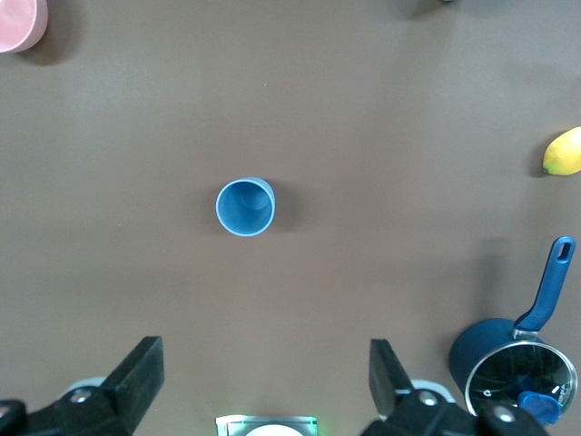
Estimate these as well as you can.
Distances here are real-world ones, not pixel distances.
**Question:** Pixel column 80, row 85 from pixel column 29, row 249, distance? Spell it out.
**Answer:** thirty centimetres

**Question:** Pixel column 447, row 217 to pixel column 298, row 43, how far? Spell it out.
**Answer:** thirty-six centimetres

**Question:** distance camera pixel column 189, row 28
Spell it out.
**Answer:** fifty-two centimetres

